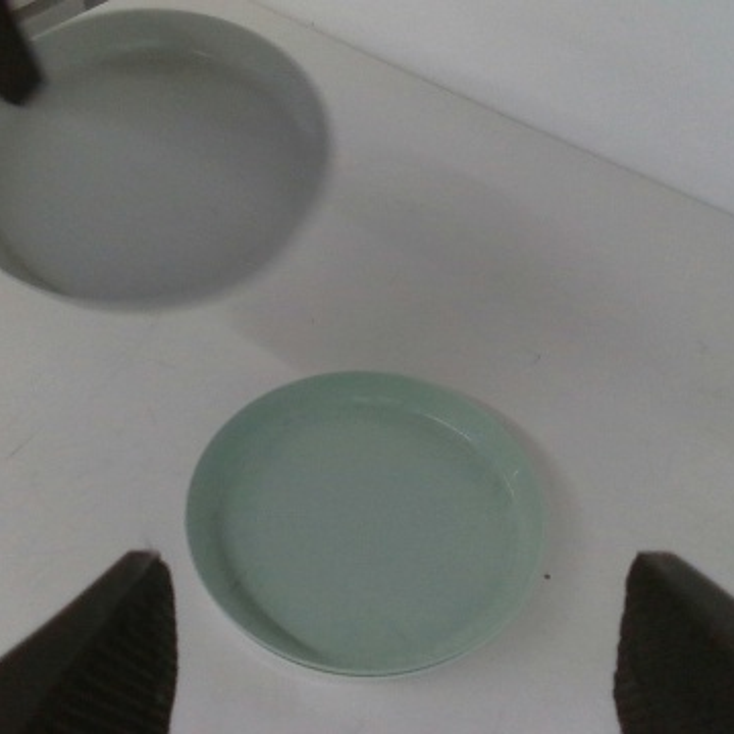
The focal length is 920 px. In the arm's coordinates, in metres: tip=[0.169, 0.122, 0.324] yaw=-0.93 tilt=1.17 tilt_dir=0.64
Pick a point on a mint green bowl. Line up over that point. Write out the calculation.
Mint green bowl: pixel (365, 518)
Spot straight below the gripper: below the picture
Offset right in the picture ≈ -0.002 m
Offset up in the picture ≈ 0.238 m
Picture right, in the arm's axes = (cos(yaw), sin(yaw)) = (cos(-0.93), sin(-0.93)) = (0.598, -0.802)
Picture up, in the arm's axes = (-sin(yaw), cos(yaw)) = (0.802, 0.598)
Move = offset right * picture right + offset up * picture up = -0.002 * (0.598, -0.802) + 0.238 * (0.802, 0.598) = (0.190, 0.144) m
Goal = tip + move = (0.169, 0.122) + (0.190, 0.144) = (0.359, 0.266) m
Distance to move = sqrt(0.190^2 + 0.144^2) = 0.238 m
Lined up to begin with (within 0.02 m)? 0.238 >= 0.02, so no
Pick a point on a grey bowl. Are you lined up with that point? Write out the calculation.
Grey bowl: pixel (129, 174)
Spot straight below the gripper: below the picture
Offset right in the picture ≈ -0.115 m
Offset up in the picture ≈ 0.325 m
Picture right, in the arm's axes = (cos(yaw), sin(yaw)) = (cos(-0.93), sin(-0.93)) = (0.598, -0.802)
Picture up, in the arm's axes = (-sin(yaw), cos(yaw)) = (0.802, 0.598)
Move = offset right * picture right + offset up * picture up = -0.115 * (0.598, -0.802) + 0.325 * (0.802, 0.598) = (0.192, 0.287) m
Goal = tip + move = (0.169, 0.122) + (0.192, 0.287) = (0.361, 0.409) m
Distance to move = sqrt(0.192^2 + 0.287^2) = 0.345 m
Lined up (within 0.02 m)? 0.345 >= 0.02, so no
